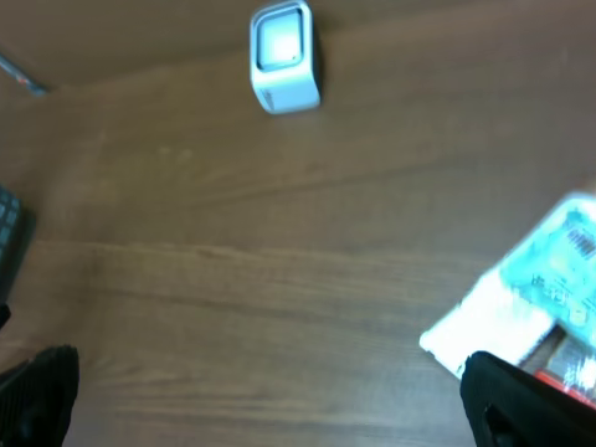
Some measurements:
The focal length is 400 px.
Which lies at a shorter distance from the camera: the surface at <424, 109> or the surface at <356, 41>? Reply in plain English. -> Depth-wise, of the surface at <424, 109> and the surface at <356, 41>, the nearer is the surface at <424, 109>.
Which lies at a shorter distance from the camera: the surface at <394, 72> or the surface at <275, 411>? Reply in plain English. -> Depth-wise, of the surface at <394, 72> and the surface at <275, 411>, the nearer is the surface at <275, 411>.
Which lies at a shorter distance from the camera: the surface at <568, 360> or the surface at <103, 422>? Reply in plain English. -> Depth-wise, of the surface at <568, 360> and the surface at <103, 422>, the nearer is the surface at <568, 360>.
I need the actual distance from the surface at <356, 41> to the surface at <424, 109>, not the on-screen one. Reply in plain English. -> A straight line from the surface at <356, 41> to the surface at <424, 109> would be 17.3cm long.
What's the distance to the surface at <180, 219> from the camera position? Reply in plain English. -> From where the picture was taken, the surface at <180, 219> is about 57.6cm away.
What is the Euclidean distance between the surface at <394, 72> and the surface at <275, 411>? Reply in plain English. -> Taking depth into account, the surface at <394, 72> and the surface at <275, 411> are 44.6cm apart.
Please estimate how far the surface at <180, 219> lies from the surface at <568, 360>. Reply in plain English. -> The surface at <180, 219> and the surface at <568, 360> sit about 46.9cm from each other.
